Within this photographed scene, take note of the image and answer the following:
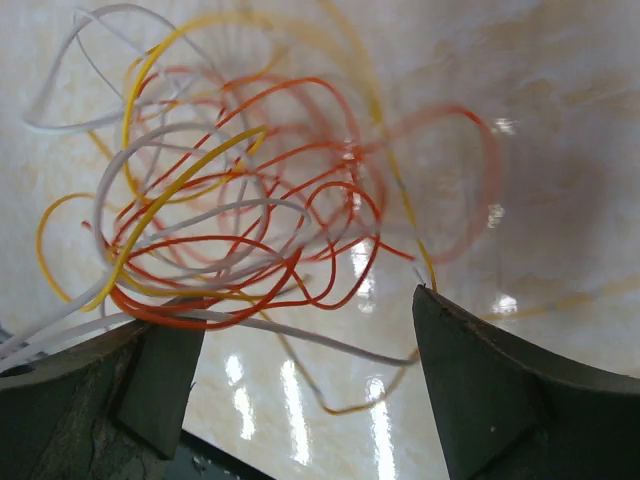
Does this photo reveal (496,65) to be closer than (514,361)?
No

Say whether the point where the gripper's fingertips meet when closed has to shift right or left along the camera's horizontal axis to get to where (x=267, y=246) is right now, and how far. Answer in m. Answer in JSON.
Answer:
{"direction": "left", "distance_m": 0.026}

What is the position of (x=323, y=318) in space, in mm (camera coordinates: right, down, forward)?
(2, 41, 216)

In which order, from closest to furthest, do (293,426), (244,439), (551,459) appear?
(551,459), (293,426), (244,439)

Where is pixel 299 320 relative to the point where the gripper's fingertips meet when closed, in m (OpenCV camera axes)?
(-0.008, 0.025, 0.078)

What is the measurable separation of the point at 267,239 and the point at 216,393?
0.499 ft

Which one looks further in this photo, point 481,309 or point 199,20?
point 199,20

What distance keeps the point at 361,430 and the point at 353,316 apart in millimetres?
72

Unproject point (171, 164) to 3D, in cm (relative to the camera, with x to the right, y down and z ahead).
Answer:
(-9.7, -5.2, 25.6)

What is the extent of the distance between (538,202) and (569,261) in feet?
0.078

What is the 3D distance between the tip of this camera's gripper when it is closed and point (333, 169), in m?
0.067

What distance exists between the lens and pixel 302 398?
0.807ft

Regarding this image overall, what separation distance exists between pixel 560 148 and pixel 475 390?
89 millimetres

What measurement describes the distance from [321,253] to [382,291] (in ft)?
0.123

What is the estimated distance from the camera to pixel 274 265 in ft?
0.747

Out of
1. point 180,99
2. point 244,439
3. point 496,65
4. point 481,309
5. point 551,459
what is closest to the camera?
point 551,459

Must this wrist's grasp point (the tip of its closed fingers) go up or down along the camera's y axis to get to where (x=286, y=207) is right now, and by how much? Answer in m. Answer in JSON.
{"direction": "up", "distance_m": 0.039}

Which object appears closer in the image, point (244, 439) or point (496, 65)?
point (496, 65)

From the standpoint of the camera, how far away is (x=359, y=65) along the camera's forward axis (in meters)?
0.163

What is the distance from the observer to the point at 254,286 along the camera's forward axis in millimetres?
243

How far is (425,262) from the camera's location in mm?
171

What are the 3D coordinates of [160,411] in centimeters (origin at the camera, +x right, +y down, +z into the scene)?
(-4.2, 4.5, 10.3)

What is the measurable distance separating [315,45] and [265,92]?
3.7cm

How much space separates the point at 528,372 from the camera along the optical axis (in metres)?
0.074

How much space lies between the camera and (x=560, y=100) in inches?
5.01

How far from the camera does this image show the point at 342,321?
0.209m

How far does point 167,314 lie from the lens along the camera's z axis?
112 mm
